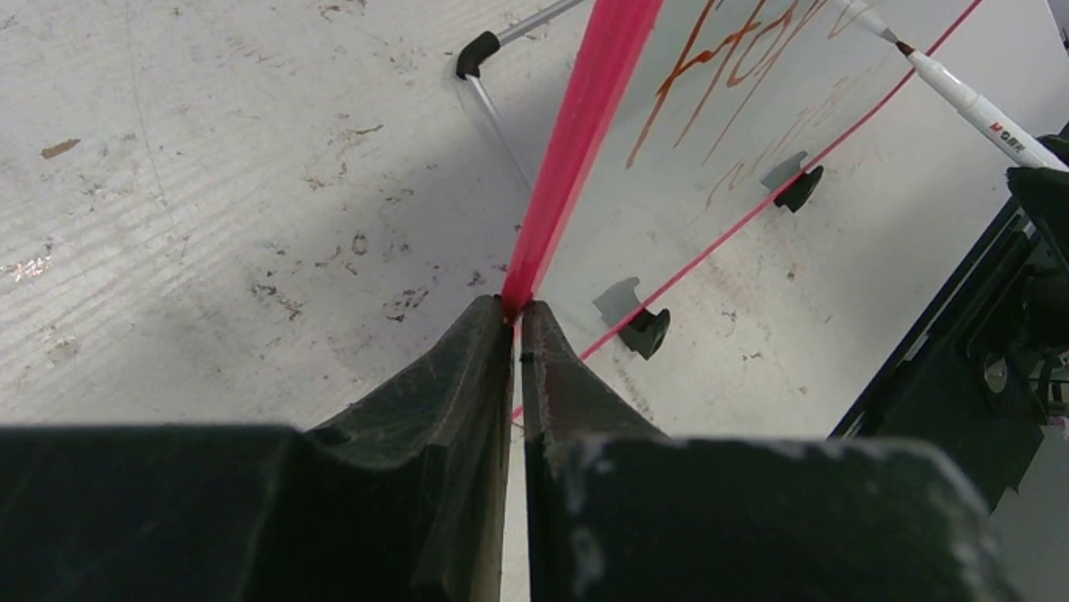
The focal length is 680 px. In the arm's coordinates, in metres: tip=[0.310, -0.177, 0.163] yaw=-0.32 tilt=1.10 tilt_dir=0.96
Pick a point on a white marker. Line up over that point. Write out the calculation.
White marker: pixel (1021, 147)
Where the gripper would land: (346, 318)
Gap right in the picture ≈ 0.213 m
Gap up in the picture ≈ 0.066 m
Picture right, in the arm's axes = (cos(yaw), sin(yaw)) = (cos(-0.32), sin(-0.32)) = (0.949, -0.315)
Picture up, in the arm's axes = (-sin(yaw), cos(yaw)) = (0.315, 0.949)
Move = gap right × picture right + gap up × picture up = 0.213 × (0.949, -0.315) + 0.066 × (0.315, 0.949) = (0.223, -0.004) m
New position = tip + move = (0.310, -0.177) + (0.223, -0.004) = (0.533, -0.181) m
Distance to move = √(0.223² + (-0.004)²) = 0.223 m
Lined up to begin with (within 0.02 m)? 0.223 ≥ 0.02, so no
